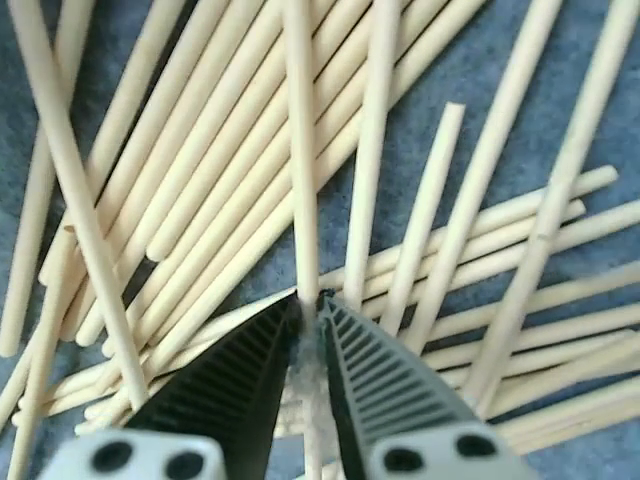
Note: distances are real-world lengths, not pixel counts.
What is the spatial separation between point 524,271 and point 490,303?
0.050 ft

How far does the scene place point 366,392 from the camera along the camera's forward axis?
9.3cm

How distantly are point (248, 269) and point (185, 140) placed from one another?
0.038 m

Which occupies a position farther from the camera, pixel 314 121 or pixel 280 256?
pixel 280 256

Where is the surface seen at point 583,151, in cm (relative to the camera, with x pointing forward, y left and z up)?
(10.6, -6.2, 2.1)

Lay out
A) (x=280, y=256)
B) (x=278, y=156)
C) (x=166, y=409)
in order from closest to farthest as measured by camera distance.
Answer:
(x=166, y=409), (x=278, y=156), (x=280, y=256)

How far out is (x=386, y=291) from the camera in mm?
129

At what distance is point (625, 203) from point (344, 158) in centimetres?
7.3

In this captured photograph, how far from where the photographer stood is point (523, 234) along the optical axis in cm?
11.7

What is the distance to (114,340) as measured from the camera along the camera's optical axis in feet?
0.425

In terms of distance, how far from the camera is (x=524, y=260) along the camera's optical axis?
119mm

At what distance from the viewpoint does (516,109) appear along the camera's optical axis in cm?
10.4

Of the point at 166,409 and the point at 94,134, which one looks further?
the point at 94,134

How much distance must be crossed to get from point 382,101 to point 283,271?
0.181 feet

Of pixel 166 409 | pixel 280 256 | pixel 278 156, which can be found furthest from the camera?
pixel 280 256

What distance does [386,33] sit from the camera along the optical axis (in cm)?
9.3

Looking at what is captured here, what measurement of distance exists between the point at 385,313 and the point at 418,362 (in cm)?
3.0

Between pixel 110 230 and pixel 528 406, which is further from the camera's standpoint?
pixel 528 406

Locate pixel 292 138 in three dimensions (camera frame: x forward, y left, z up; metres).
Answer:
(0.105, 0.006, 0.024)

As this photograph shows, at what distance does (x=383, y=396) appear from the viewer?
0.091m

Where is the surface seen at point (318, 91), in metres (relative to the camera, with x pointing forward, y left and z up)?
(0.102, 0.000, 0.033)

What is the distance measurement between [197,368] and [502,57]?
0.315 feet

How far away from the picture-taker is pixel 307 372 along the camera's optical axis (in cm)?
13.1
